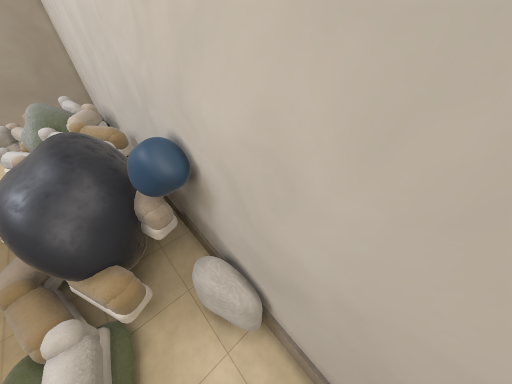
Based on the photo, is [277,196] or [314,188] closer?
[314,188]

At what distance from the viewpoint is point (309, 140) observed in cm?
31.9

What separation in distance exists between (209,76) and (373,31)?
1.164ft

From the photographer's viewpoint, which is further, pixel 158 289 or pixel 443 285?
pixel 158 289

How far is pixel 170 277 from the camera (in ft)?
3.77

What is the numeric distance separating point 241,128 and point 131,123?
52.75 inches

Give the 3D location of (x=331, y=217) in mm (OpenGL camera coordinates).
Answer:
(142, -48, -357)

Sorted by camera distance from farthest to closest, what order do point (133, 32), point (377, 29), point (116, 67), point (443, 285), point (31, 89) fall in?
point (31, 89) → point (116, 67) → point (133, 32) → point (443, 285) → point (377, 29)

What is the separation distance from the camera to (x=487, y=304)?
0.23 m

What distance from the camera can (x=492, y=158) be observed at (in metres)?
0.18

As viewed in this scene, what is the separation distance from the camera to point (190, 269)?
1189mm

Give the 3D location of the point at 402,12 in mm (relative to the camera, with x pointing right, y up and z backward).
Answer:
(139, 171, -180)

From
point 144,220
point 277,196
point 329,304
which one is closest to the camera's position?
point 277,196

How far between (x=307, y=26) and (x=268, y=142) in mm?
191

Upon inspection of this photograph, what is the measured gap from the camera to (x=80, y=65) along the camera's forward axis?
82.63 inches

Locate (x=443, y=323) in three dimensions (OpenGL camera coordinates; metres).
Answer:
(0.282, -0.198, -0.285)

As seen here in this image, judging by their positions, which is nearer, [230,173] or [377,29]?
[377,29]

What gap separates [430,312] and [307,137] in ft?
1.09

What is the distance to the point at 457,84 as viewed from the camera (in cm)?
17.4

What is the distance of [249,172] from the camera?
1.640 ft

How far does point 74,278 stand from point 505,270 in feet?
3.78

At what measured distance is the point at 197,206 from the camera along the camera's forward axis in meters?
1.03

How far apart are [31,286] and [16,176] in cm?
48.9
